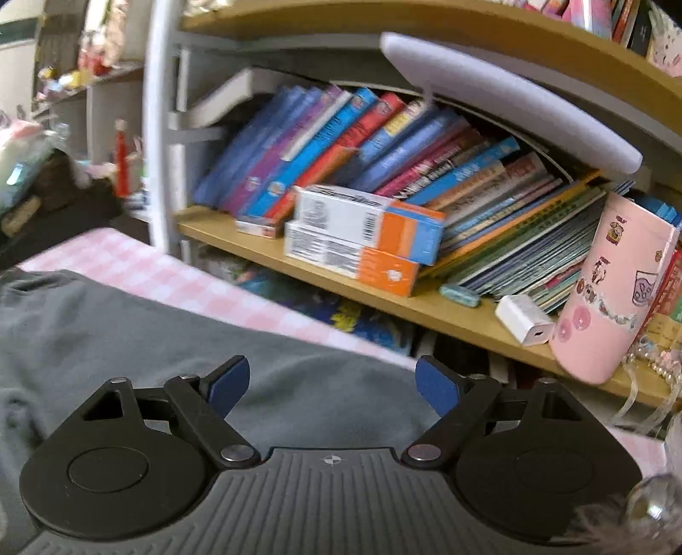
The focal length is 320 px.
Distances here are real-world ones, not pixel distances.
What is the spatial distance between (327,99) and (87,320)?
354mm

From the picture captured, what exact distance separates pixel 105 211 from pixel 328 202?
0.476 m

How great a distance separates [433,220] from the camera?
0.281 m

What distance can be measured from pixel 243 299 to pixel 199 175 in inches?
9.10

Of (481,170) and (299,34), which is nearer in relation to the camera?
(481,170)

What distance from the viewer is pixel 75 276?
304 mm

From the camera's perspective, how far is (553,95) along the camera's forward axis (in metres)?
0.143

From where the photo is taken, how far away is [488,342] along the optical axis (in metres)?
0.268

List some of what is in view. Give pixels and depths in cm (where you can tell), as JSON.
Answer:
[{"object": "grey sleeve", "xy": [171, 342], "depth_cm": 25.8}, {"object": "pink cup", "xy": [614, 290]}]

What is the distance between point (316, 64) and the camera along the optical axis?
14.12 inches

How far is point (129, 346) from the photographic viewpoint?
24.5cm

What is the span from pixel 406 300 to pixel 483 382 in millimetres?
223

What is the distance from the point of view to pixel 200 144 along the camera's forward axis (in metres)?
0.409

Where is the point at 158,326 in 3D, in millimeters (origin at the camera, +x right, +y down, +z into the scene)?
(-165, 40, 272)

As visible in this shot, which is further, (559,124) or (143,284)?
(143,284)

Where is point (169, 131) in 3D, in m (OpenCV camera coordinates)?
(-0.211, -0.202, 0.345)

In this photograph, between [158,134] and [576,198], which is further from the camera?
[158,134]

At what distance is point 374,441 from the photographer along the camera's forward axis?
0.190 m
